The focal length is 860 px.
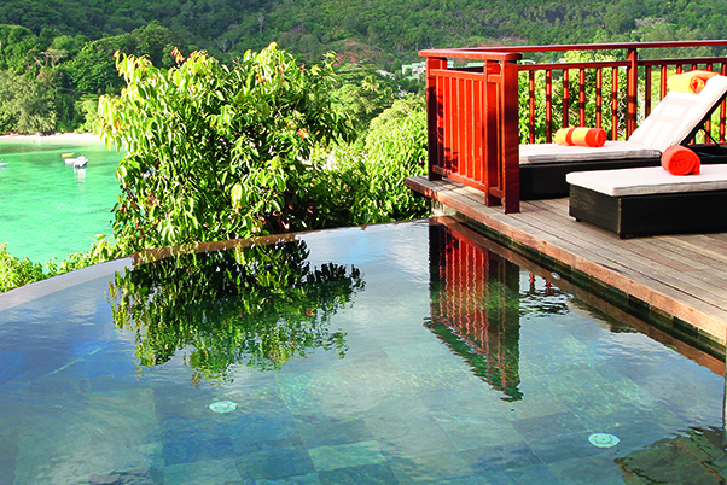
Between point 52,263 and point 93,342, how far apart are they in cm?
1096

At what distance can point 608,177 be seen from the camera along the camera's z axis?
497 cm

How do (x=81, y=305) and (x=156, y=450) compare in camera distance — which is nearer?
(x=156, y=450)

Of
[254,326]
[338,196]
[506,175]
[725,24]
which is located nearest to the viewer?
[254,326]

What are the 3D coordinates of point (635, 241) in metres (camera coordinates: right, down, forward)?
(1.46, -0.01, 4.74)

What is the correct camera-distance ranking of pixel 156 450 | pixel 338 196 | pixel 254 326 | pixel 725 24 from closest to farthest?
pixel 156 450 → pixel 254 326 → pixel 338 196 → pixel 725 24

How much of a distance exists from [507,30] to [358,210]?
40.5m

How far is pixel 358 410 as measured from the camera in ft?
10.3

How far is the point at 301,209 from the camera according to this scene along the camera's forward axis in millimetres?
6626

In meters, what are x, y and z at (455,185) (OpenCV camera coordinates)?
(0.70, -0.45, 6.64)

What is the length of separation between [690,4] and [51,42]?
120 ft

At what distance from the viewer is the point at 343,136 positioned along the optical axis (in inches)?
271

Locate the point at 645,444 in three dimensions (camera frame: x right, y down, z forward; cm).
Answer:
(89, 64, 282)

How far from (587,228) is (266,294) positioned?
6.27ft

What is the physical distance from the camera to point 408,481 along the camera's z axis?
104 inches

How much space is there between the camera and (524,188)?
6.06 metres

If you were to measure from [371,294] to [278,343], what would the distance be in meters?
0.83

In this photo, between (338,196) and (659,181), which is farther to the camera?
(338,196)

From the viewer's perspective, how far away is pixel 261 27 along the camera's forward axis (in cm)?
5188

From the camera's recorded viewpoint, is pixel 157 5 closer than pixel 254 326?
No

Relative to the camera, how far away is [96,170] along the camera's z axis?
5972cm

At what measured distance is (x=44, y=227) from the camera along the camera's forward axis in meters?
49.5

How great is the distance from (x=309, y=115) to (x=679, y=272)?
10.9ft
